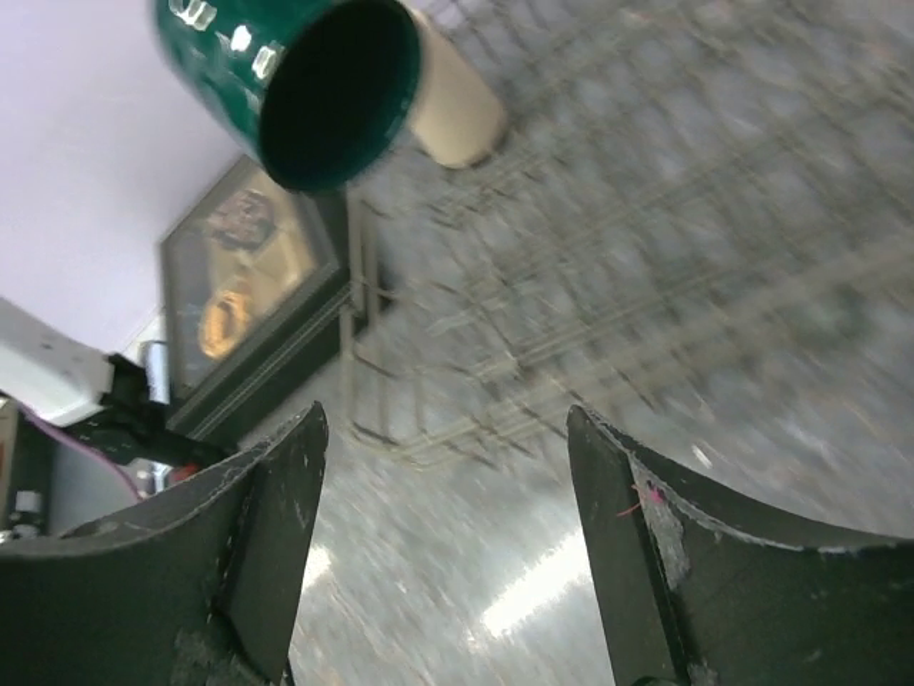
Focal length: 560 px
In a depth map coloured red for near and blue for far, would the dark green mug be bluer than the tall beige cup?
No
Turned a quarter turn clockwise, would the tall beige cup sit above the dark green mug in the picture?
No
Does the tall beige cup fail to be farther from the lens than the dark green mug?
No
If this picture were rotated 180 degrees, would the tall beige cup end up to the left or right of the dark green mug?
Left
